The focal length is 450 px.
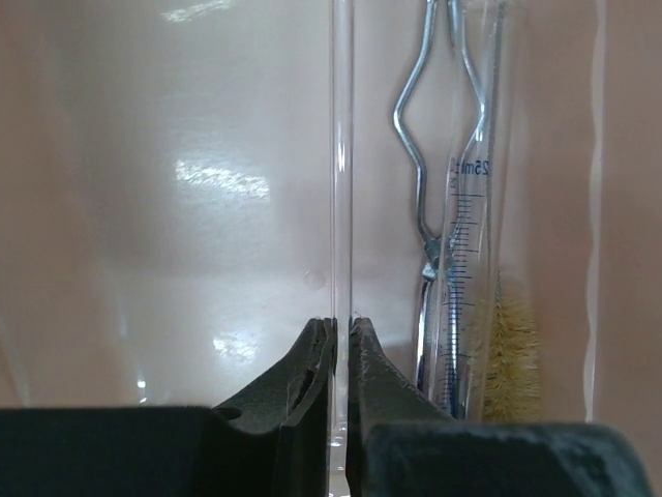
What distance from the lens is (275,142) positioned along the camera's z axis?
0.527 ft

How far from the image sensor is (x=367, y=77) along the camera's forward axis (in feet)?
0.505

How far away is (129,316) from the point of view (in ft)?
0.584

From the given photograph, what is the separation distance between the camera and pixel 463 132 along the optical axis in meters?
0.157

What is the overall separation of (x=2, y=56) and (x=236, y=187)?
79mm

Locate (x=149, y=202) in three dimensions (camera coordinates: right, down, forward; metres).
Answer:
(-0.065, -0.017, 0.167)

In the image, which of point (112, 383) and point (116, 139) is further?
point (112, 383)

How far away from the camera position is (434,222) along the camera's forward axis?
0.545ft

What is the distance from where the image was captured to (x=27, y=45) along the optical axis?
14.9 cm

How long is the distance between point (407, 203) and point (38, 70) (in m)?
0.131

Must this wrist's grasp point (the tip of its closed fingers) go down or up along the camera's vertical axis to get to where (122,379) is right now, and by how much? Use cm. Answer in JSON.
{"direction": "down", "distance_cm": 2.6}

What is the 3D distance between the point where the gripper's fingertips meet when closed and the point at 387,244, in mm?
39

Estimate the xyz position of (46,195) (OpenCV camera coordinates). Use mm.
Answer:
(-97, -18, 159)

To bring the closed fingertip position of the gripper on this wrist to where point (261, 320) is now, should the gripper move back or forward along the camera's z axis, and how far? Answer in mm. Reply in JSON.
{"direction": "forward", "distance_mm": 31}

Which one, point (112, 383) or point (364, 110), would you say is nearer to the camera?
point (364, 110)

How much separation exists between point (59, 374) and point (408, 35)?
6.79 inches

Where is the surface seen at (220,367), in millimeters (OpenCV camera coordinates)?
(-44, 48, 184)

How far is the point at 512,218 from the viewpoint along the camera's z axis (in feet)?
0.530

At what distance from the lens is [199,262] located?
0.173 meters

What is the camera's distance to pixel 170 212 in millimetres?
168

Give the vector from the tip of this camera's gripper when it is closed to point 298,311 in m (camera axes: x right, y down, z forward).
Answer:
(-0.017, -0.002, 0.029)

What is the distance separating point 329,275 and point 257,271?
0.028 meters

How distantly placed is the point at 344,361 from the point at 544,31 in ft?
0.421

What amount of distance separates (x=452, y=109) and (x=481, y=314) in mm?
78

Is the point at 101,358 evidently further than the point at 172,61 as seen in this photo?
Yes
